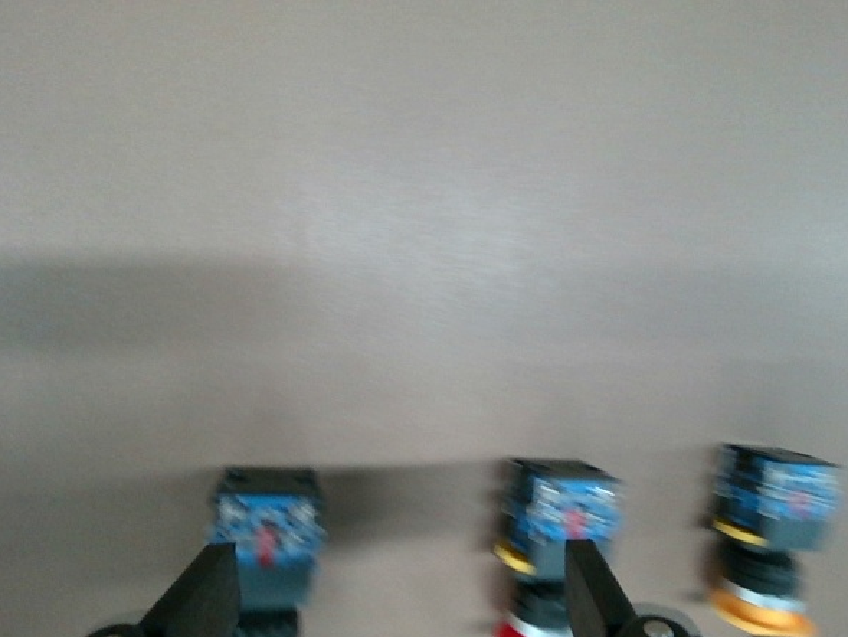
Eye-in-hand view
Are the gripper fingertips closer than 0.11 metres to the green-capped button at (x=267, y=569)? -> Yes
